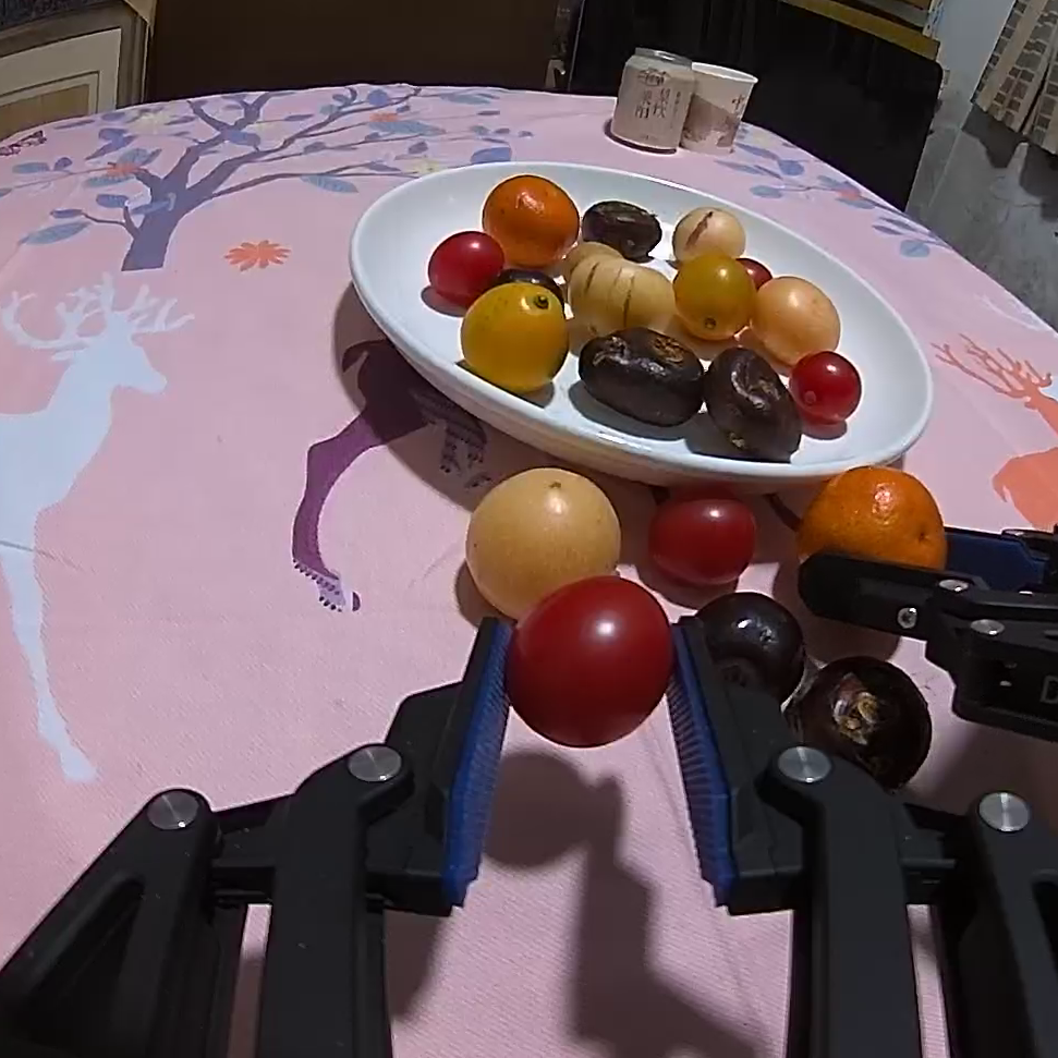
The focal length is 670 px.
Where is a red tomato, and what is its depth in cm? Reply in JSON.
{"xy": [588, 661], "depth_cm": 10.5}
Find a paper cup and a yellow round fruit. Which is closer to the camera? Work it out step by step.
Paper cup: at (722, 106), depth ≈ 55.3 cm
Yellow round fruit: at (543, 538), depth ≈ 16.2 cm
Compare the depths: 16.2 < 55.3
Closer: yellow round fruit
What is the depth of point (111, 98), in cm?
88.1
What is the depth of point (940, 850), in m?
0.065
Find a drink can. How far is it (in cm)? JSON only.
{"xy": [652, 100], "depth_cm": 52.3}
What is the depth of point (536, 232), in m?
0.288
